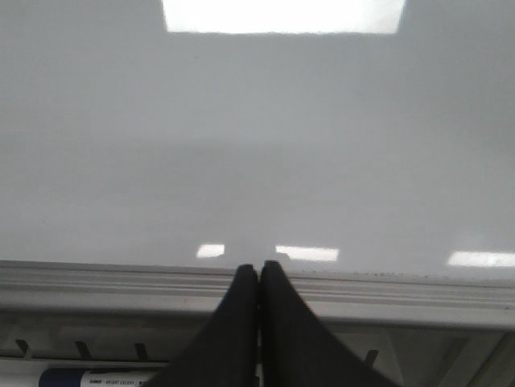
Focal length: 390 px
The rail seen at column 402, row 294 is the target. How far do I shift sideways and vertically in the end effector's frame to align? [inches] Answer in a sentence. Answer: To center the rail seen at column 402, row 294 on the tool axis, the gripper moves 2.5 inches right and 1.4 inches down.
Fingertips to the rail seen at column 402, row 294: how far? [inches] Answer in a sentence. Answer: The rail seen at column 402, row 294 lies roughly 3.4 inches from the fingertips.
